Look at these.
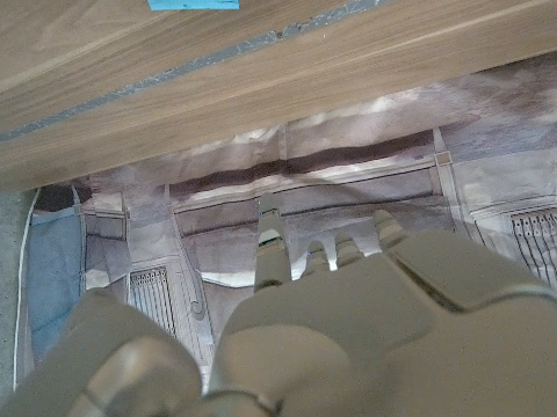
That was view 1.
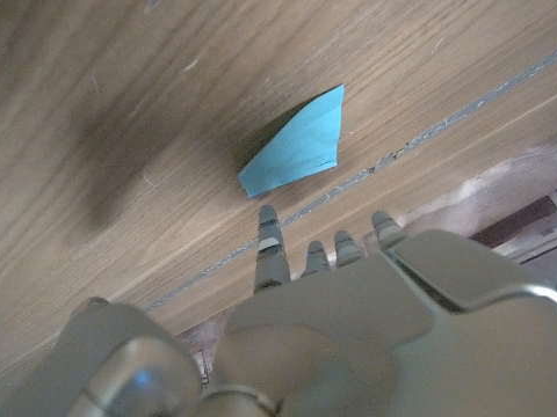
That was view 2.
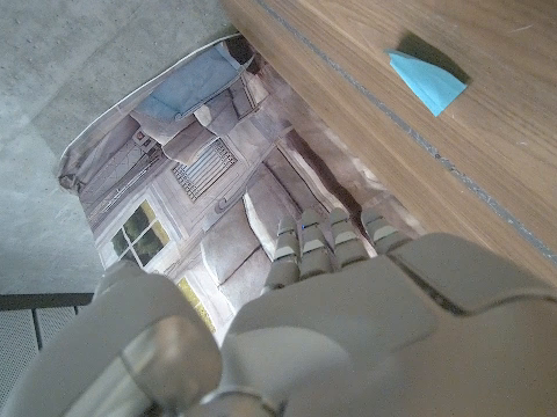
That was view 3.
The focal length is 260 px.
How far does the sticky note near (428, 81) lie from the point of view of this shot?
~25.3 cm
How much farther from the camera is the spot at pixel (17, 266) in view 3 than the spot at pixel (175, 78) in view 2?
107.7 cm
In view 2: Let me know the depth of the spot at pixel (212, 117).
~13.4 cm
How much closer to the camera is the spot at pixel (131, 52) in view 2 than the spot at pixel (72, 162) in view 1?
49.7 cm
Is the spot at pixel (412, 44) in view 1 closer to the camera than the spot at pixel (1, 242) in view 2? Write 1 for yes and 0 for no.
0
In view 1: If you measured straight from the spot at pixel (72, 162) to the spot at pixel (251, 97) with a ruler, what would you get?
~45.0 cm
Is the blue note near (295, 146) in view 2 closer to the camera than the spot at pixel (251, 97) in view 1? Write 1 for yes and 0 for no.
1
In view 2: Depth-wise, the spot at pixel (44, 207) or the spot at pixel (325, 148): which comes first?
the spot at pixel (44, 207)
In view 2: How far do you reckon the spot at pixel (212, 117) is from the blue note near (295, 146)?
~6.1 cm
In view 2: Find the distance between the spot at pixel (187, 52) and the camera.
~10.3 cm
